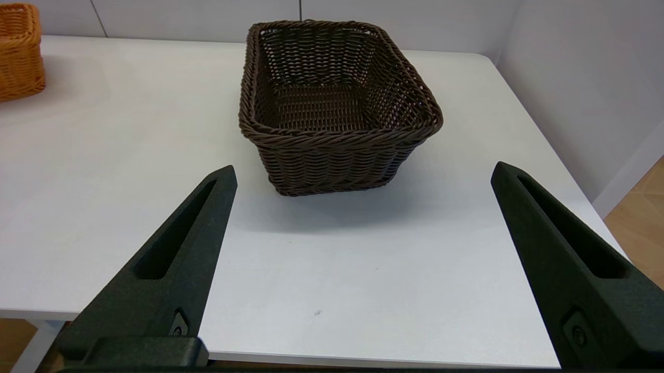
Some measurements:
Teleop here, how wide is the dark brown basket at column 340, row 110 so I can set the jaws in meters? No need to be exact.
approximately 0.20 meters
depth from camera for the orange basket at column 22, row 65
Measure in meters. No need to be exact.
approximately 0.50 meters
